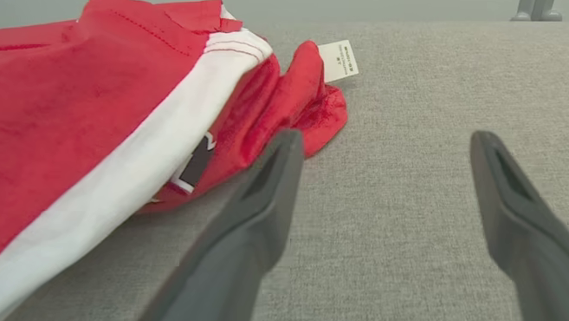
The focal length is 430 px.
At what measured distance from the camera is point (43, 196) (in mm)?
168

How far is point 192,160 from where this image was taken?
0.684ft

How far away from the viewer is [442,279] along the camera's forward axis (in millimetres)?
180

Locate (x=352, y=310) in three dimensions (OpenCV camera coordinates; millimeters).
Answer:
(29, 62, 179)

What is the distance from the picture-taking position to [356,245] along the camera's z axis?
7.82 inches

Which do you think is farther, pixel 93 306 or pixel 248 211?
pixel 93 306

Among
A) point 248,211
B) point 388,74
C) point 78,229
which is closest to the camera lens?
point 248,211

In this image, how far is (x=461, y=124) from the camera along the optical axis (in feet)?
0.811

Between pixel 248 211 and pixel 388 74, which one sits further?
pixel 388 74

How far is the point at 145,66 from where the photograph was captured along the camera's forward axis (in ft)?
0.635

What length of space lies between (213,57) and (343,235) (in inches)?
4.20

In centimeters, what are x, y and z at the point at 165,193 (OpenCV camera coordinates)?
(-5.2, 1.5, 20.8)

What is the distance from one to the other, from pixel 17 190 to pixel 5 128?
0.022 m

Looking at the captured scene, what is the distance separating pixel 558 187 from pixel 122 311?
215mm

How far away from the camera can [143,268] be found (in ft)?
0.688

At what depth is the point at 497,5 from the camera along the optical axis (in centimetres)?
69.2

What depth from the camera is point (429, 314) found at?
0.171 meters

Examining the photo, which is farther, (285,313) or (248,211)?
(285,313)

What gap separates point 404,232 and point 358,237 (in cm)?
2.2

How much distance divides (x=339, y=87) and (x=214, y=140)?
0.112 m

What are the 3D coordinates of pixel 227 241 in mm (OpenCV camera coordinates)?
(-10, 15, 82)

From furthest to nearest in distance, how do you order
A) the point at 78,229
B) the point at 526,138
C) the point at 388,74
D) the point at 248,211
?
1. the point at 388,74
2. the point at 526,138
3. the point at 78,229
4. the point at 248,211

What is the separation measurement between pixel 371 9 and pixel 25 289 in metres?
0.654
